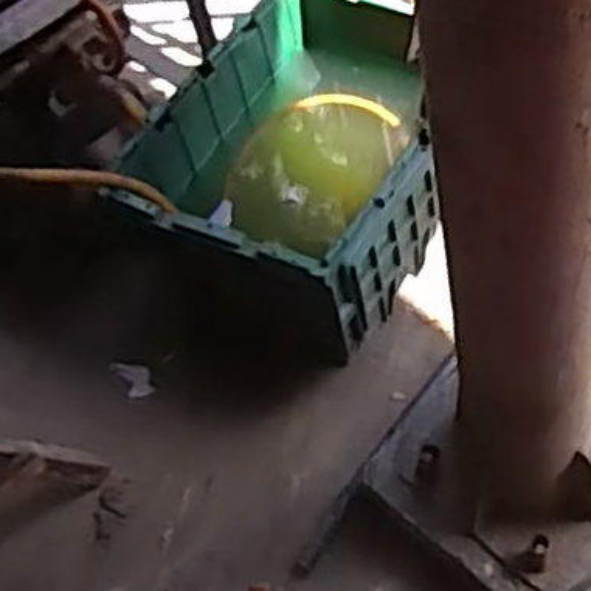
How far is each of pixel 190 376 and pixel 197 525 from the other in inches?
9.83

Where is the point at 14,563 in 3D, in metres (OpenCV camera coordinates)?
(-0.405, 0.392, 1.613)

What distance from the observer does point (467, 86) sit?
0.753m

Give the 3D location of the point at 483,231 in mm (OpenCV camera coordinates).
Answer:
(168, -57, 893)

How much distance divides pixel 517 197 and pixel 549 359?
0.899 feet

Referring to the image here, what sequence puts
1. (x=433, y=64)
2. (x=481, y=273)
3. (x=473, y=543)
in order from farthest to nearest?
(x=473, y=543) → (x=481, y=273) → (x=433, y=64)

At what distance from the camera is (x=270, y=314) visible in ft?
5.542

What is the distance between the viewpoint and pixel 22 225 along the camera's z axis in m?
1.816

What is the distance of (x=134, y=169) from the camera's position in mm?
1652

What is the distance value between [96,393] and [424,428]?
63.6cm

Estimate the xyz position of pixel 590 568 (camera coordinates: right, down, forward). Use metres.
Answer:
(0.392, 0.363, 1.338)

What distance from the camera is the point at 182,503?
5.307 feet

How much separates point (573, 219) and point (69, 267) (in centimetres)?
117.3

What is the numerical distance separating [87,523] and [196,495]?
165 millimetres

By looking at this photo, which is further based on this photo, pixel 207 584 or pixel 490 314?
pixel 207 584

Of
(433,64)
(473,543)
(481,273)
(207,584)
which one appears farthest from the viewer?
(207,584)

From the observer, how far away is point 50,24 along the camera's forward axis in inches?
67.51

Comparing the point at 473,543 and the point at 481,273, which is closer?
the point at 481,273

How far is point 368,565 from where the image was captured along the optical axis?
4.941ft

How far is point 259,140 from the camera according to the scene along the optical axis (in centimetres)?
188.3

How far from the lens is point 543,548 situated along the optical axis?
1.326m

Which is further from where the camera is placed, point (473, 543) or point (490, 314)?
point (473, 543)

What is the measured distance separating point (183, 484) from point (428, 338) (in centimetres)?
45.1
